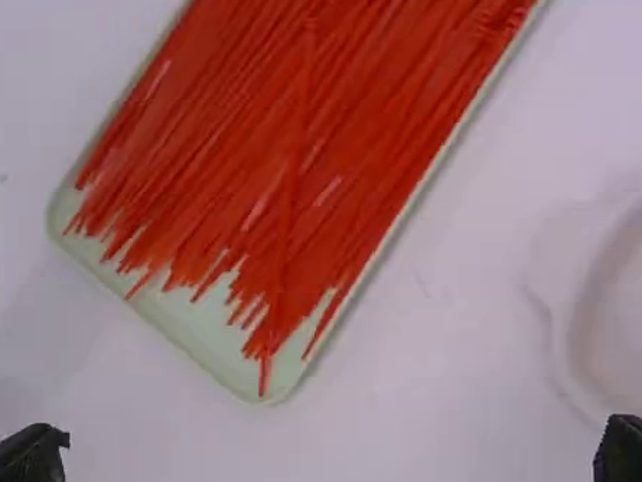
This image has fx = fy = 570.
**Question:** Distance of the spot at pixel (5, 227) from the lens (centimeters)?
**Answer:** Roughly 48.6 centimeters.

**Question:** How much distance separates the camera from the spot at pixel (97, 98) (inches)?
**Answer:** Estimated at 19.2 inches.

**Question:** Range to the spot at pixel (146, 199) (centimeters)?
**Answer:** Roughly 43.7 centimeters from the viewpoint.

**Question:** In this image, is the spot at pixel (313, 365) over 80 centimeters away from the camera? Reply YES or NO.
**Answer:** NO

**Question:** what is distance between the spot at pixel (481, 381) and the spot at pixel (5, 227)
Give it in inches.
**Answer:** Just about 16.1 inches.

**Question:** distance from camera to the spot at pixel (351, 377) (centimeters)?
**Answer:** It's 35.5 centimeters away.

